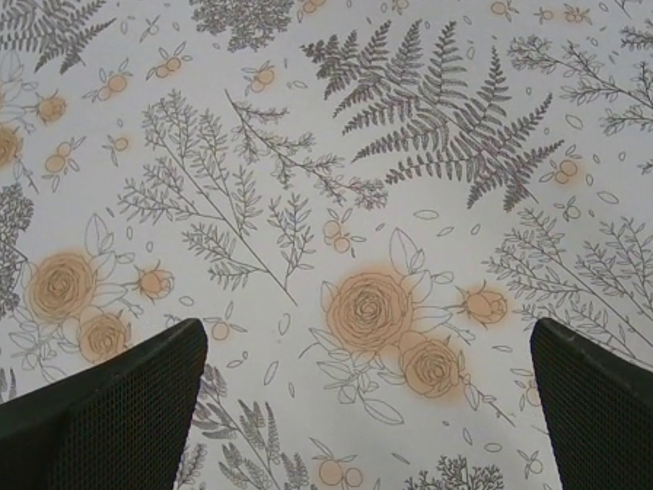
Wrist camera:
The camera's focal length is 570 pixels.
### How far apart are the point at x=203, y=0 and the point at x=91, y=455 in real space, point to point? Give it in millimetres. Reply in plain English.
The straight-line distance between the point at x=203, y=0 and the point at x=91, y=455 is 335 mm.

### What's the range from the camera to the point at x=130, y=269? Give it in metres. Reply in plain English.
The distance from the camera to the point at x=130, y=269 is 0.318 m.

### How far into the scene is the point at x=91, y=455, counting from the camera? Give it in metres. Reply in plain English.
Seen from the camera, the point at x=91, y=455 lies at a depth of 0.092 m.

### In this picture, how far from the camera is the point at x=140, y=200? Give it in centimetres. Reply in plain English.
The point at x=140, y=200 appears at a camera distance of 33.0 cm.

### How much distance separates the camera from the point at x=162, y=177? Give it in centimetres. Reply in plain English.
The point at x=162, y=177 sits 33.2 cm from the camera.

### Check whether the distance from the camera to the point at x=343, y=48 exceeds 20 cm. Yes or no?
Yes

